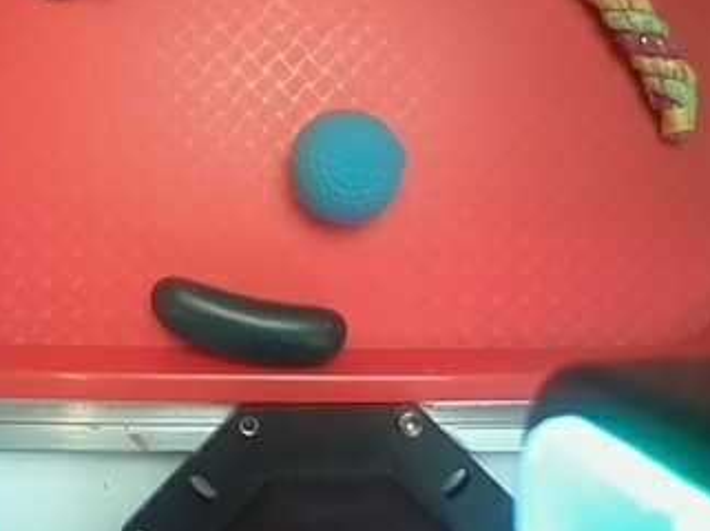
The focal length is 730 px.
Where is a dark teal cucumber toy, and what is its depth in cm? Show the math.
Position in the image: (248, 321)
Edges: (152, 307), (341, 348)
Span in pixels = sqrt((341 - 152)^2 + (348 - 307)^2) = 193 px
Actual span: about 6.9 cm
Distance = focal length * actual span / span in pixels = 730 * 6.9 / 193 = 26.1 cm
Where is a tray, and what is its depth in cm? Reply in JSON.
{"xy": [144, 116], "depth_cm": 28.2}
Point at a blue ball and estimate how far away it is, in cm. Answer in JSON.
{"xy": [348, 167], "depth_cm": 24.6}
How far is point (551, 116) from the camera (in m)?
0.287
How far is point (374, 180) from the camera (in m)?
0.248
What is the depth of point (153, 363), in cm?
26.9
